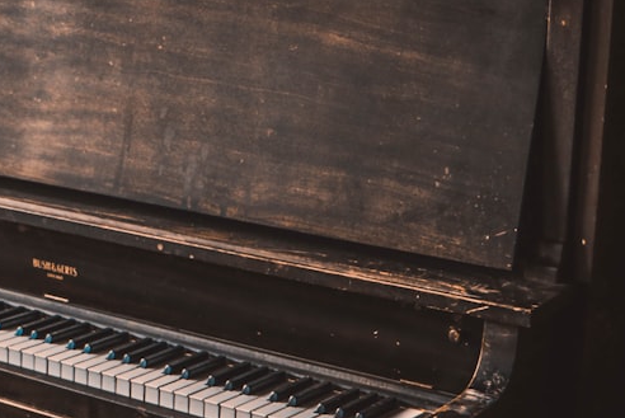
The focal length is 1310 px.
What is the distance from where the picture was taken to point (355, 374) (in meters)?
2.01

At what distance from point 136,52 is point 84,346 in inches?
20.1

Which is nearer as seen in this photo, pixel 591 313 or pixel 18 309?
pixel 591 313

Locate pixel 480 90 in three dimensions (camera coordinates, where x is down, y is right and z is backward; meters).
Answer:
(-0.17, 0.25, -1.93)

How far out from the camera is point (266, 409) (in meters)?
1.93

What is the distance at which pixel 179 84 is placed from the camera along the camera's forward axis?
221 centimetres

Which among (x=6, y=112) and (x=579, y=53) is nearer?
(x=579, y=53)

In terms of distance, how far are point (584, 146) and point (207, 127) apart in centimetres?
64

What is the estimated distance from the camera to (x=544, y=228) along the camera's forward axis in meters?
1.92

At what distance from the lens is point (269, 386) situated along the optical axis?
201cm

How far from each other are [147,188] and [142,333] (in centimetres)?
25

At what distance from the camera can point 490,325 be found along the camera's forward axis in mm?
1831

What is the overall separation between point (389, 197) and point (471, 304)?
9.6 inches

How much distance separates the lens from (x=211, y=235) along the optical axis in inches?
83.3

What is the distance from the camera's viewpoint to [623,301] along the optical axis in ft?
6.96

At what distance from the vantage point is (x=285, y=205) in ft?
6.82

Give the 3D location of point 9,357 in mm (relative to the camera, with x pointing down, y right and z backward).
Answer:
(246, -502, -2171)

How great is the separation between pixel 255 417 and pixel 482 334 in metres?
0.35

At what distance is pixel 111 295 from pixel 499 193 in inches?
29.0

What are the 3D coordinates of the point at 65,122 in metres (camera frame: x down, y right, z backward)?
(-0.15, -0.44, -2.33)
